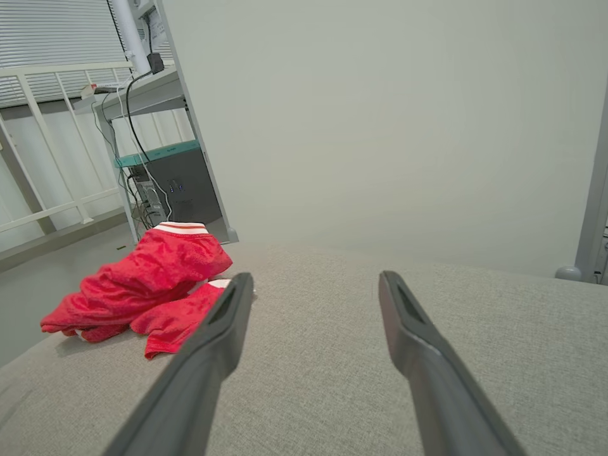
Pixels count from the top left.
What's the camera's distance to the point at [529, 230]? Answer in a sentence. As far as I can tell, the point at [529, 230] is 55.1 cm from the camera.
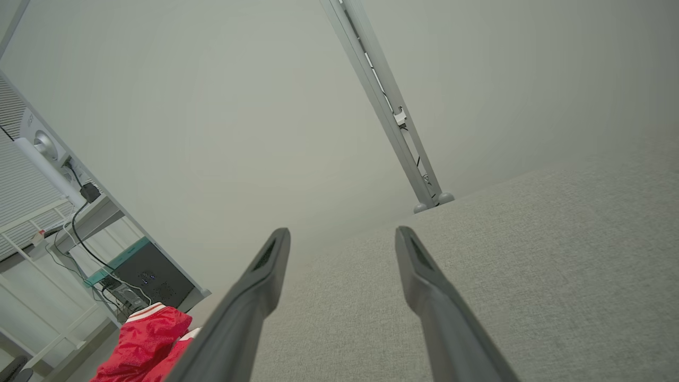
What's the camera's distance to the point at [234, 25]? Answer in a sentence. As far as I can tell, the point at [234, 25] is 60.9 cm from the camera.
